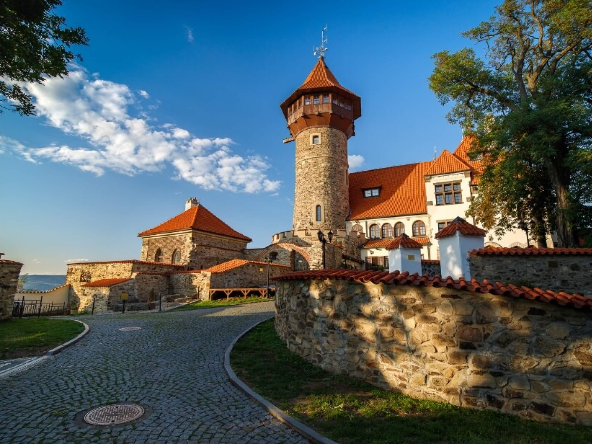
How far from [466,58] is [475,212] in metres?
9.30

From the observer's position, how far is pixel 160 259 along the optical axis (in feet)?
103

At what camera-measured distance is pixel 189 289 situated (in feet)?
80.2

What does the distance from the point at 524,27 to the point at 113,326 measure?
26273mm

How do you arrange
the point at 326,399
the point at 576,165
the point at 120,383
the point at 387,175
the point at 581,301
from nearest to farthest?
the point at 581,301 < the point at 326,399 < the point at 120,383 < the point at 576,165 < the point at 387,175

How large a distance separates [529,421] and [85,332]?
13.0 meters

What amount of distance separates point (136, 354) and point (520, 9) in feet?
81.7

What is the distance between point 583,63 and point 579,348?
1833 cm

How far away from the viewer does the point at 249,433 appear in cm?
447

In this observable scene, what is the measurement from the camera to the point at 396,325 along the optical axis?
5842mm

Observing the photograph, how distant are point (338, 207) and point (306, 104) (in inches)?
435

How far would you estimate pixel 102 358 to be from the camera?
839 cm

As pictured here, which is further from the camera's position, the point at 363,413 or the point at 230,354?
the point at 230,354

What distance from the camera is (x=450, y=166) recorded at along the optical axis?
28896 millimetres

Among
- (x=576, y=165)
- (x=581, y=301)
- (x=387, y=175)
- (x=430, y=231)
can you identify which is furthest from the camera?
(x=387, y=175)

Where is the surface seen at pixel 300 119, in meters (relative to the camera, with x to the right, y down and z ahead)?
(0.47, -10.72, 33.81)

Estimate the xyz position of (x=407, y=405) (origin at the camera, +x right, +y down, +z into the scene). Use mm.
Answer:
(1787, 2957, 5167)

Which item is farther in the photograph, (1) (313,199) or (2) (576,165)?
(1) (313,199)

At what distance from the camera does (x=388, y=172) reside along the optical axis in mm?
37373

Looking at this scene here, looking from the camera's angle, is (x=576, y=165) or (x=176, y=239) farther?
(x=176, y=239)

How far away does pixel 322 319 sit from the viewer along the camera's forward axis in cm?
711

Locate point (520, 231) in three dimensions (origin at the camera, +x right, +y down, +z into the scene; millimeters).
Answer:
(17553, 709, 24962)

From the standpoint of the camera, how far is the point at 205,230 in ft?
99.5
